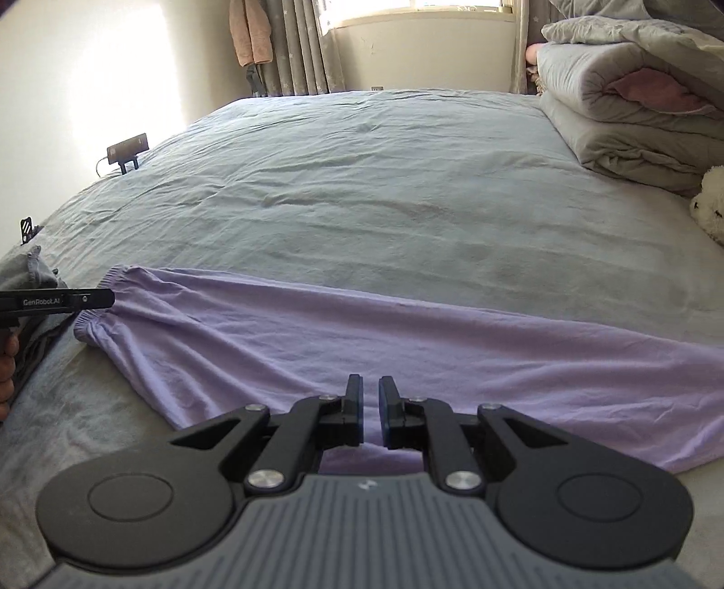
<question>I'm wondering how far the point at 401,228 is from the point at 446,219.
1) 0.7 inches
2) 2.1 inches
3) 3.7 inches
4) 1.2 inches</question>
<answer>2)</answer>
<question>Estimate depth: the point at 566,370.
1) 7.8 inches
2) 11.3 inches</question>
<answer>1)</answer>
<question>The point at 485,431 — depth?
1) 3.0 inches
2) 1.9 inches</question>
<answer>1)</answer>
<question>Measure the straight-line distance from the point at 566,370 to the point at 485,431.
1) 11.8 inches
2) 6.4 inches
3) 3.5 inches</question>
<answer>2)</answer>
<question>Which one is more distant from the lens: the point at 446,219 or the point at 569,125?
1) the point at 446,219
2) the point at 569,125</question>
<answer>2)</answer>
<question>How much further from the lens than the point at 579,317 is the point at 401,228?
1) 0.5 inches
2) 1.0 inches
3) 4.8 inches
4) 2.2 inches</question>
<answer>3)</answer>
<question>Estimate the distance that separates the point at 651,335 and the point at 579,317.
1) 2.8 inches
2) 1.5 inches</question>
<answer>1)</answer>
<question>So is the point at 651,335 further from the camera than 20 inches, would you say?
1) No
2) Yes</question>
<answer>1)</answer>
